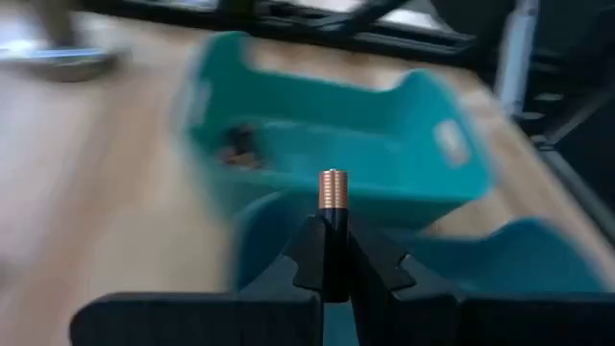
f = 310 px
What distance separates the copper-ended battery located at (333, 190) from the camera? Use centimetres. 9.9 cm
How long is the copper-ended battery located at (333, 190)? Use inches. 0.5 in
